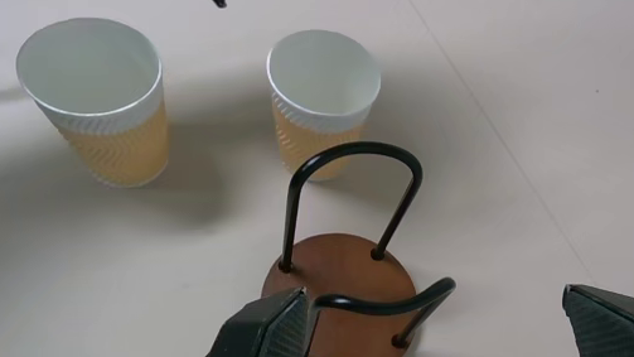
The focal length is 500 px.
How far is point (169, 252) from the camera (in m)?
0.326
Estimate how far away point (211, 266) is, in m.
0.326
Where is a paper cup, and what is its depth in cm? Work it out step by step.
Location: (90, 71)
Edge pixels: (60, 133), (157, 54)
Span in pixels = √((157 − 60)² + (133 − 54)²) = 125 px
Physical span ≈ 7.1 cm
Depth = focal length × physical span ÷ span in pixels = 500 × 7.1 ÷ 125 = 28.4 cm
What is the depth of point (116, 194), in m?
0.336
